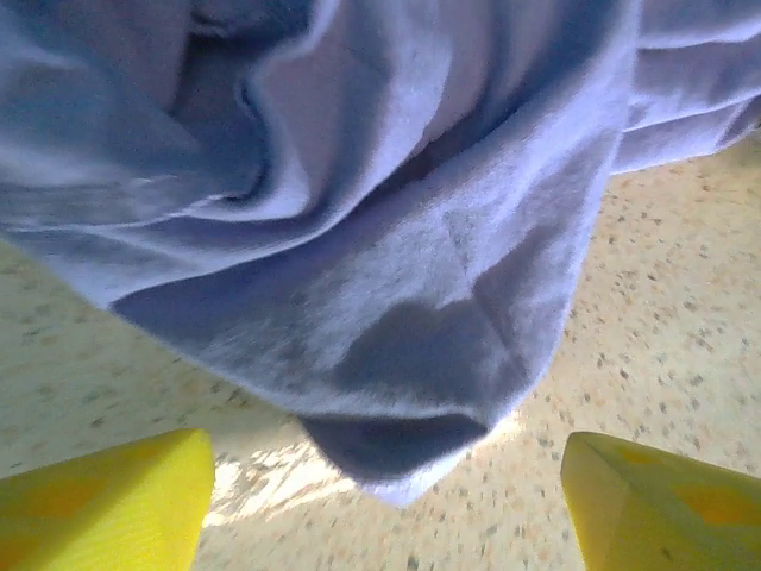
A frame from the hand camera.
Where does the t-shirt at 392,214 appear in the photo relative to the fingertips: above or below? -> above
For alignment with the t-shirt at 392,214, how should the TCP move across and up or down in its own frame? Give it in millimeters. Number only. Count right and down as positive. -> [1, -39]
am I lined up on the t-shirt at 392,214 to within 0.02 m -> no
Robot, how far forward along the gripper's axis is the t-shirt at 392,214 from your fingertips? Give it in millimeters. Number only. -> 34
